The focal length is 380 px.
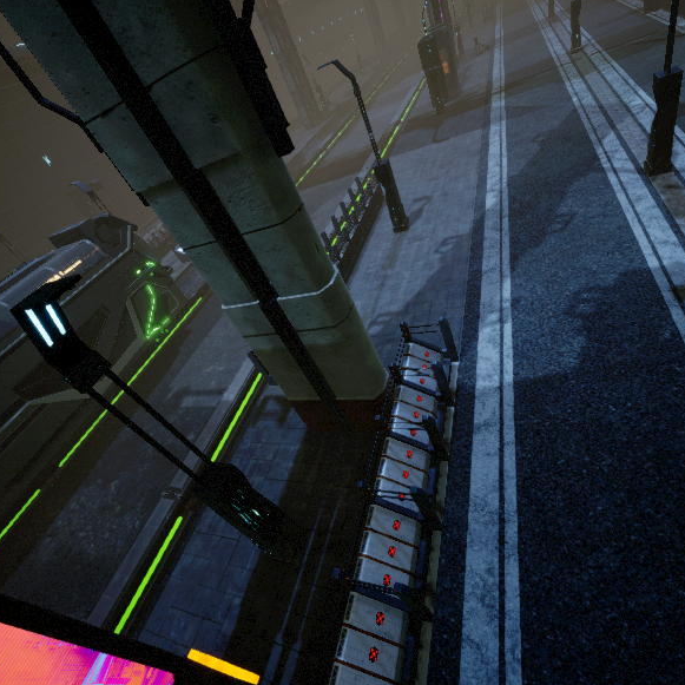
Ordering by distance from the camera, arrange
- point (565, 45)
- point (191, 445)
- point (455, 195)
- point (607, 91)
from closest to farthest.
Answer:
point (191, 445) → point (455, 195) → point (607, 91) → point (565, 45)

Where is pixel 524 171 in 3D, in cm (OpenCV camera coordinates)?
(665, -627, 1368)

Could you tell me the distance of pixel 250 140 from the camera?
4.21 metres

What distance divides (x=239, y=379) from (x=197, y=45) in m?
9.19

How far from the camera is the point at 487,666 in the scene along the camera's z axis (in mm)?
4684

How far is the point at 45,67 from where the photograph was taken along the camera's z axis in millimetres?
4170

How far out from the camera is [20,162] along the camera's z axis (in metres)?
26.6

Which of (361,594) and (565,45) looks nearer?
(361,594)

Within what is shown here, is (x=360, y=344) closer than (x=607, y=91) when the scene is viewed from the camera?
Yes

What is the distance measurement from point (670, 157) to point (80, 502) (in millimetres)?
19514

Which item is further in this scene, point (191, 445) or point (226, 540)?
point (226, 540)

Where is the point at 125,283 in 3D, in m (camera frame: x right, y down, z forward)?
(-8.07, -2.21, 14.06)

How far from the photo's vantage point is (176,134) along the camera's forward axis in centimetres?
430

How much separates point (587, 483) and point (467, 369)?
305cm

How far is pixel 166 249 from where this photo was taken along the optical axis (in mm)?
24142

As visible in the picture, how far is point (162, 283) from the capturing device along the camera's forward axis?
1596 centimetres

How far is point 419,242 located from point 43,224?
2891cm

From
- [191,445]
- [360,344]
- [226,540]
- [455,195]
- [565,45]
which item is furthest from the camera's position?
[565,45]

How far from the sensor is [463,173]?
1555 centimetres

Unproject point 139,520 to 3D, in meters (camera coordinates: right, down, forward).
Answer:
(-5.37, 4.70, 10.09)

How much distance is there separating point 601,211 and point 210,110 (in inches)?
419

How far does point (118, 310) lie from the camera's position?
45.0 ft

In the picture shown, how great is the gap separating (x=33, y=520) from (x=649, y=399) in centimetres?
1625
